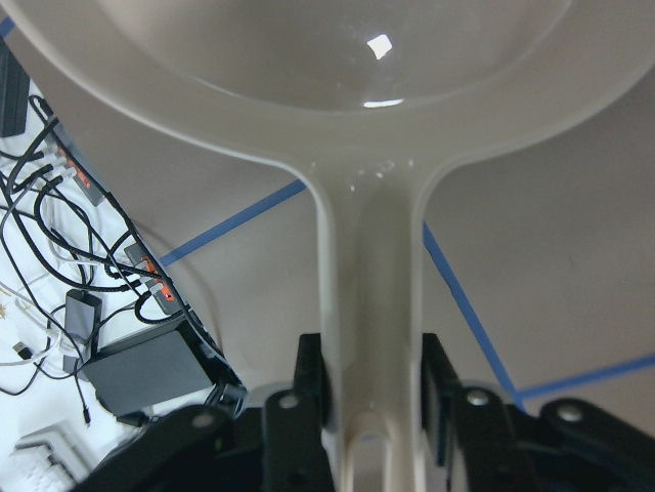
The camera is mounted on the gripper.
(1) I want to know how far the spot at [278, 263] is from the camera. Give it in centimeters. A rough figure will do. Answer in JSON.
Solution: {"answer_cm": 41}
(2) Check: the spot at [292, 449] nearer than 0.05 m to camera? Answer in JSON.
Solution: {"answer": false}
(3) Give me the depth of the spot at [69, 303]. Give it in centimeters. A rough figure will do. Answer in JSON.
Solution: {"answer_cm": 60}
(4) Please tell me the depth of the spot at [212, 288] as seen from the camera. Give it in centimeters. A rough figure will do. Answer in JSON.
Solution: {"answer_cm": 44}
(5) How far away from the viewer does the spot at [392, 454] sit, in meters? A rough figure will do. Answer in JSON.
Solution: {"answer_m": 0.15}
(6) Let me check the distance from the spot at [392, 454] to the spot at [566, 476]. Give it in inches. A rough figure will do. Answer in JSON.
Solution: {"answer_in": 2}
